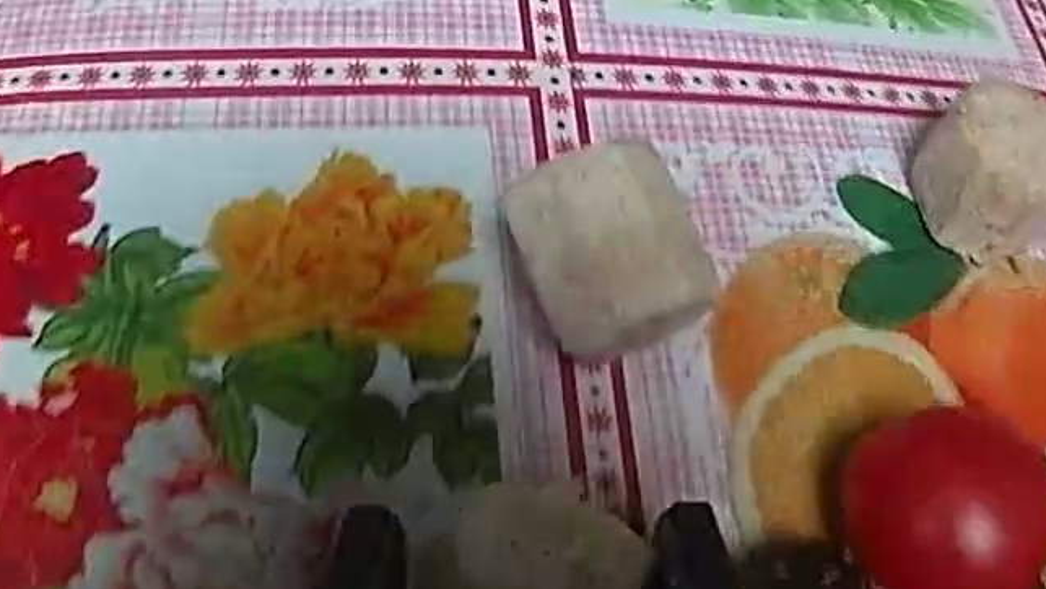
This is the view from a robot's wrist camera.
If the image is cropped to the columns between its left edge and the pale chunk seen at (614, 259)'s center, is the red tomato seen at (947, 493)'s center inside the crop?
1. no
2. yes
1. no
Would a gripper moving from the red tomato seen at (947, 493) to the pale chunk need to go leftward in the frame?
1. no
2. yes
2. yes
Reading the picture as a north-up map, is the pale chunk further south than the red tomato seen at (947, 493)?
1. yes
2. no
2. no
